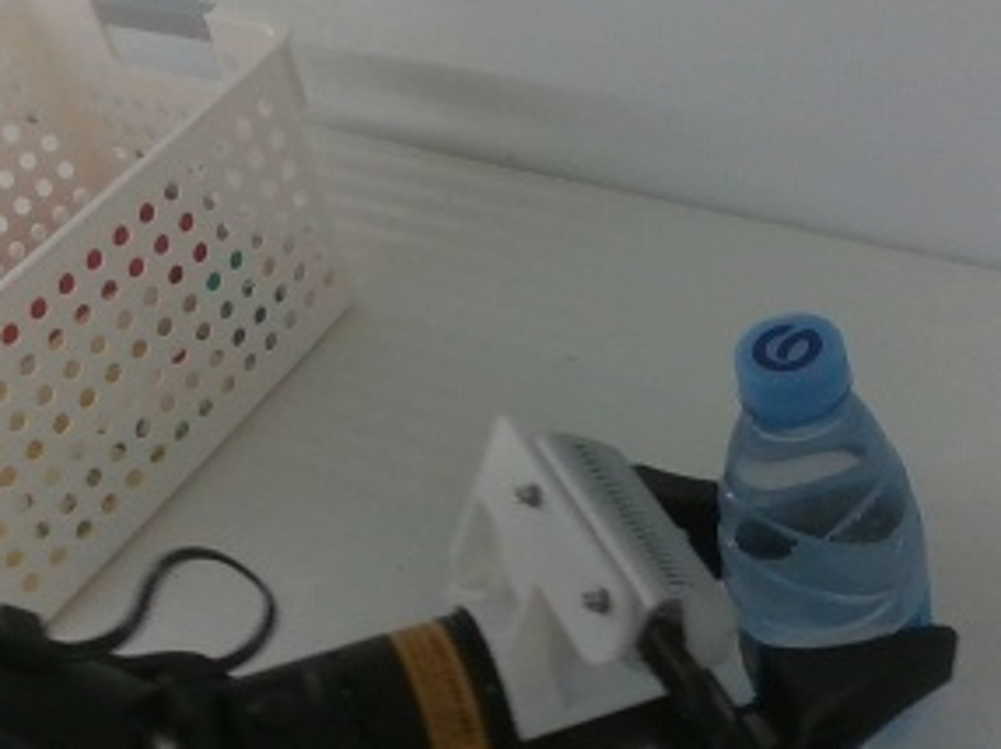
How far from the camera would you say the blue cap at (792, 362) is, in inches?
about 17.4in

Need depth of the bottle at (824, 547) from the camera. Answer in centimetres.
about 46.1cm

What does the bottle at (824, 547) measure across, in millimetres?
about 53mm

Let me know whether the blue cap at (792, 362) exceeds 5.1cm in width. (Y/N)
N

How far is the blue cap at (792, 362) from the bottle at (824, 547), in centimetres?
about 5.8cm

